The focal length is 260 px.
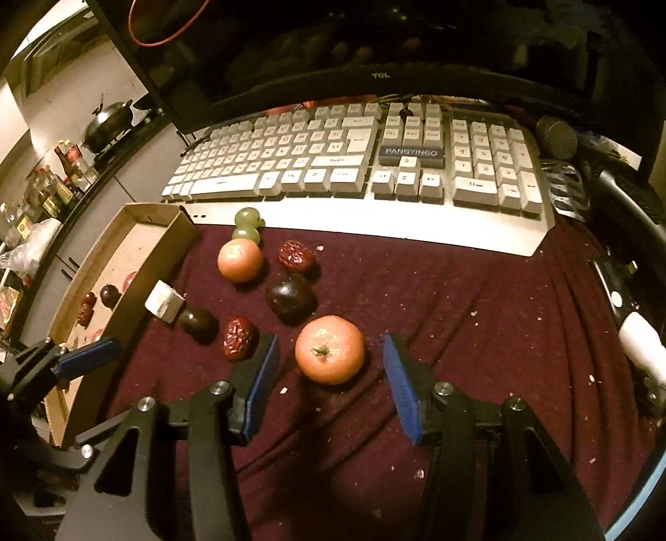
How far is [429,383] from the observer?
79 mm

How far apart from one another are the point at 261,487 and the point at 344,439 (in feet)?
0.193

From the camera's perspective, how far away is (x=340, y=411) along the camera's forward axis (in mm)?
123

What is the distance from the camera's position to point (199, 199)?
0.902 ft

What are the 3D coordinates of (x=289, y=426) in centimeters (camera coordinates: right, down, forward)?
(-2.4, 8.7, 12.3)

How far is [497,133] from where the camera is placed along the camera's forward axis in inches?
6.72

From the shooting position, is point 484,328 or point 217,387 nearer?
point 217,387

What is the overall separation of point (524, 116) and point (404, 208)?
21.0 centimetres

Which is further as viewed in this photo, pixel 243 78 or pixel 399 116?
pixel 243 78

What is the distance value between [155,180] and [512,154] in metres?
1.181

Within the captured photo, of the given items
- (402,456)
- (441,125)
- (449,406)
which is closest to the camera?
(449,406)

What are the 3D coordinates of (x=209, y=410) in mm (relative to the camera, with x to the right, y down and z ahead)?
(-36, 41, 61)

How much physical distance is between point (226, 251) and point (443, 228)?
0.517ft

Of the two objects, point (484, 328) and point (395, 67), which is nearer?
point (484, 328)

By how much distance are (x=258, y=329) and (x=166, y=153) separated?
1124 mm

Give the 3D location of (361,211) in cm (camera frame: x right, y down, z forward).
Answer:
(2.2, -4.6, 19.7)

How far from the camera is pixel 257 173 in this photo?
23.1 cm

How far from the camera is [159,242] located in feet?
0.653

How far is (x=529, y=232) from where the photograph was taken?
0.148 metres

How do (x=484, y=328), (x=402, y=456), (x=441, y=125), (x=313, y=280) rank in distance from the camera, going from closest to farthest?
(x=402, y=456), (x=484, y=328), (x=313, y=280), (x=441, y=125)

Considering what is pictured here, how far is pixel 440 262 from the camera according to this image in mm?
160

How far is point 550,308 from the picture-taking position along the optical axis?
11.8cm

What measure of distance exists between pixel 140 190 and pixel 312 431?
1123mm
